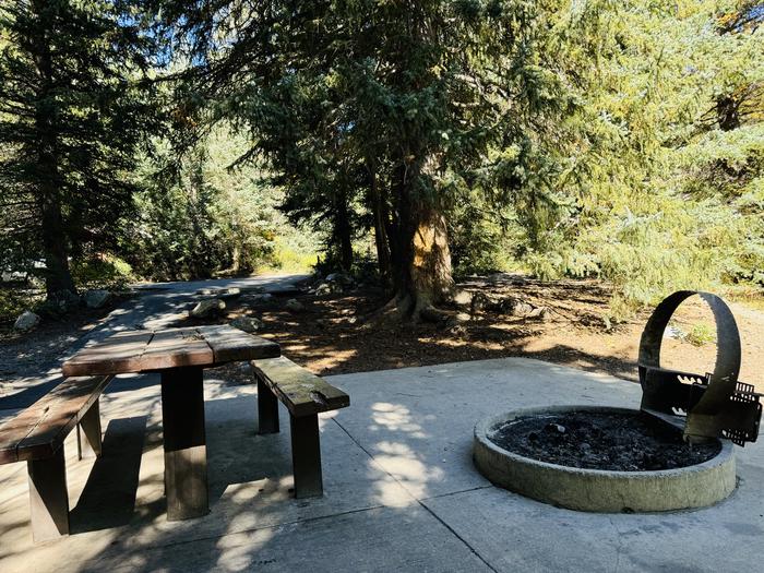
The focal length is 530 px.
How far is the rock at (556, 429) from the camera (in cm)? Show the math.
Edges: (544, 426), (566, 430)
Physical size ≈ 16.6 cm
Apparent size = √((566 - 544)² + (430 - 426)²) = 22 px
Depth = focal length · physical size / apparent size = 530 · 16.6 / 22 = 399.9 cm
